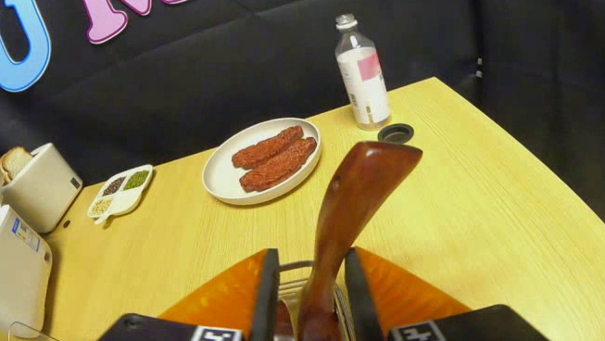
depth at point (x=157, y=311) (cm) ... 29.0
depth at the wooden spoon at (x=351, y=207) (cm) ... 11.5
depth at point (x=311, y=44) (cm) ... 59.1
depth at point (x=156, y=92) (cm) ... 60.9
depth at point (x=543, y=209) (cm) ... 22.4
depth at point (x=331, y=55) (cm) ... 61.3
